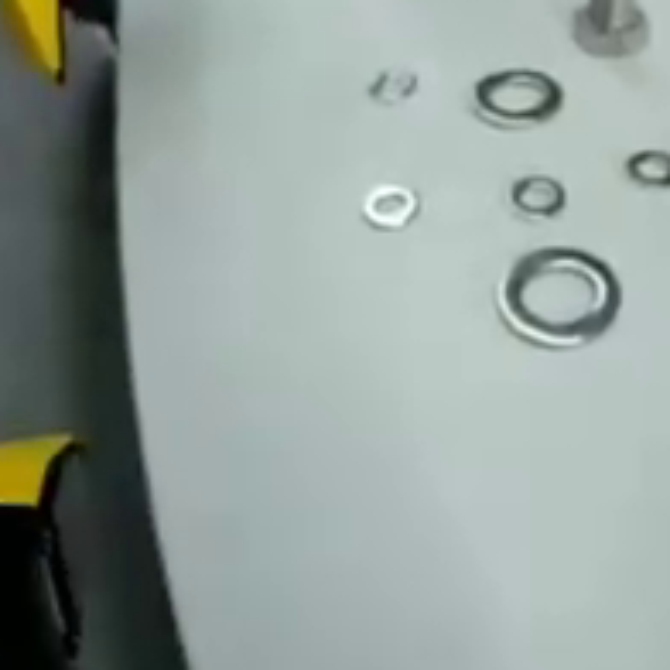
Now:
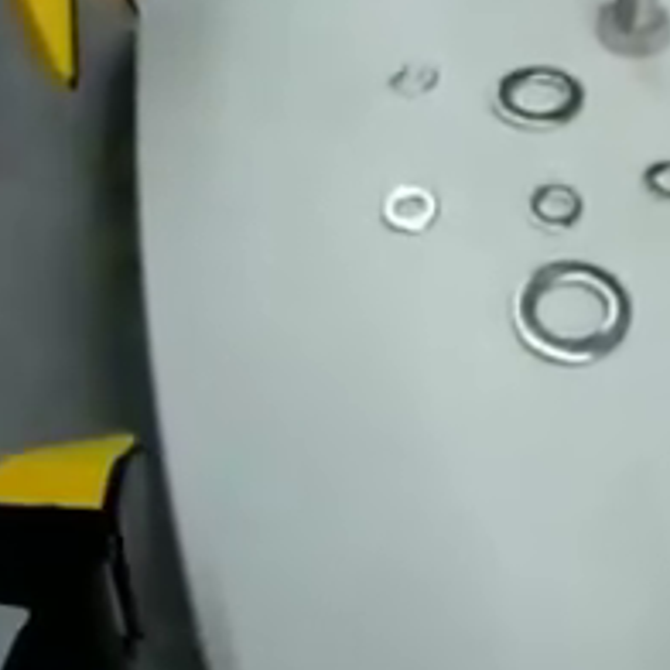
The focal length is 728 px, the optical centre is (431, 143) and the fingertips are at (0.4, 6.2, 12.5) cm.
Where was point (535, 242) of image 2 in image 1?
[518, 232]
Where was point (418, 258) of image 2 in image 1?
[400, 252]
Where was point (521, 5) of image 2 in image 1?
[497, 13]
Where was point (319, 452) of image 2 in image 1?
[300, 447]
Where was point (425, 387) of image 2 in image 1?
[409, 377]
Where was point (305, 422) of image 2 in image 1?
[286, 416]
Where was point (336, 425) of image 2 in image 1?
[318, 419]
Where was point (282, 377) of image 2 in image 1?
[262, 373]
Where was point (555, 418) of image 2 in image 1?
[542, 403]
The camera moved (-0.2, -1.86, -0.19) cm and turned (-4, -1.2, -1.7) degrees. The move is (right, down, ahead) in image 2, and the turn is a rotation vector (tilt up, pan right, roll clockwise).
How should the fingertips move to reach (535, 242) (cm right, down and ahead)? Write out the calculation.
Same point in image 1: (518, 232)
Lens distortion: small
Corrected for the turn = (518, 232) rotated by (4, 1.2, 1.7) degrees = (531, 184)
Shift in y = 184 − 242 = -58 px
Pixels from centre = 184 − 143 = 41 px
Depth = (focal length × move down − pixels from centre × move ahead) ÷ shift = (728 × (-1.86) − 41 × (-0.19)) ÷ (-58) = (-1354.08 − (-7.79)) ÷ (-58) = -1346.29 ÷ (-58) = 23.2 cm
Right of the camera = (x − centre x) × depth ÷ focal length = (535 − 431) × 23.2 ÷ 728 = 3.3 cm
Down from the camera = (y − centre y) × depth ÷ focal length = (242 − 143) × 23.2 ÷ 728 = 3.2 cm
Offset = (right, down, depth) − fingertips = (3.3, 3.2, 23.2) − (0.4, 6.2, 12.5) = (2.9, -3.0, 10.7) cm
Between the fingers? no
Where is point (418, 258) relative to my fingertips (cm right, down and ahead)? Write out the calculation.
Same point in image 1: (400, 252)
Lens distortion: small
Corrected for the turn = (400, 252) rotated by (4, 1.2, 1.7) degrees = (413, 200)
Shift in y = 200 − 258 = -58 px
Pixels from centre = 200 − 143 = 57 px
Depth = (focal length × move down − pixels from centre × move ahead) ÷ shift = (728 × (-1.86) − 57 × (-0.19)) ÷ (-58) = (-1354.08 − (-10.83)) ÷ (-58) = -1343.25 ÷ (-58) = 23.2 cm
Right of the camera = (x − centre x) × depth ÷ focal length = (418 − 431) × 23.2 ÷ 728 = -0.4 cm
Down from the camera = (y − centre y) × depth ÷ focal length = (258 − 143) × 23.2 ÷ 728 = 3.7 cm
Offset = (right, down, depth) − fingertips = (-0.4, 3.7, 23.2) − (0.4, 6.2, 12.5) = (-0.8, -2.5, 10.7) cm
Between the fingers? no
